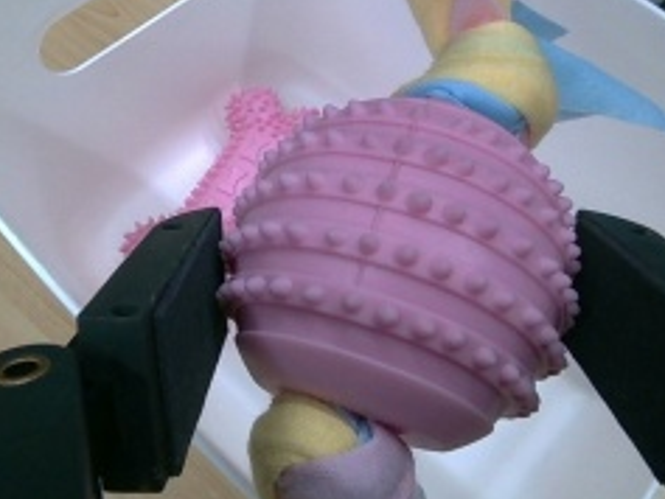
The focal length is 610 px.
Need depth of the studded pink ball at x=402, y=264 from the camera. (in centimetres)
about 7.5 cm

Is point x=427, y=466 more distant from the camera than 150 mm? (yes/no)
yes

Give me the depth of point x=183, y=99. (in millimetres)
about 298 mm

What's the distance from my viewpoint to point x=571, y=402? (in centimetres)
about 27.6 cm

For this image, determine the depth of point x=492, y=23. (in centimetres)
about 9.7 cm

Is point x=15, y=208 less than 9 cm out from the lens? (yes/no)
no

